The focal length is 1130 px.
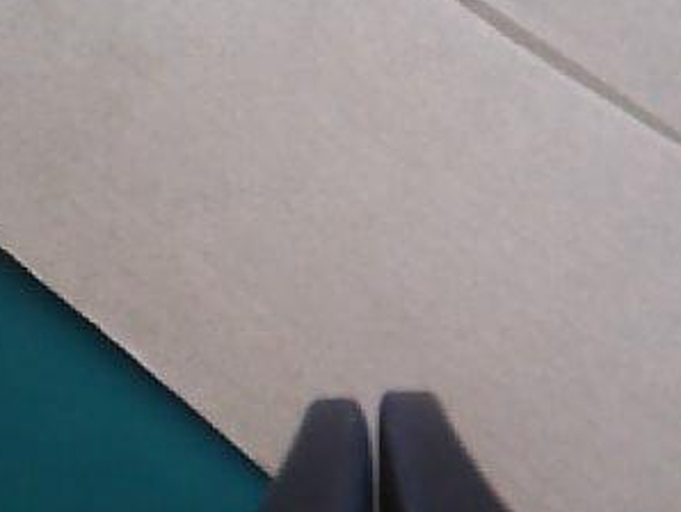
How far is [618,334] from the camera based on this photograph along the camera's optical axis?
20.3cm

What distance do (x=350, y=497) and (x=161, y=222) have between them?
132 mm

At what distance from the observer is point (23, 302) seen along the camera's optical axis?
8.65 inches

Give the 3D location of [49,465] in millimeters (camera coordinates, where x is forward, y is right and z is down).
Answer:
(212, -53, 38)

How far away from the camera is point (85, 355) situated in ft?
0.71

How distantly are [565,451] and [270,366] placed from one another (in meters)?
0.06

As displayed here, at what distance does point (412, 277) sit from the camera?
0.691 ft

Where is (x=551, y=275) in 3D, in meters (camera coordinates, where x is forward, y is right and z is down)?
(0.207, 0.039, 0.004)

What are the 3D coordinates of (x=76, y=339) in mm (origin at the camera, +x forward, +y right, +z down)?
(217, -50, 16)

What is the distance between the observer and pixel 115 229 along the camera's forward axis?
0.22m

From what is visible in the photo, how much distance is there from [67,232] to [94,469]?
46 mm

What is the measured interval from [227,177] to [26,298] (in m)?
0.04

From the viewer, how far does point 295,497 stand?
9.5 cm

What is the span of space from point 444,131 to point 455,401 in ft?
0.17

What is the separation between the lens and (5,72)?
9.13 inches

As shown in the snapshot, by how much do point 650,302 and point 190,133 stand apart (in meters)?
0.09

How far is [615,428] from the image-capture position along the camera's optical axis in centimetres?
19.9

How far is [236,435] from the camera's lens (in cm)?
20.8
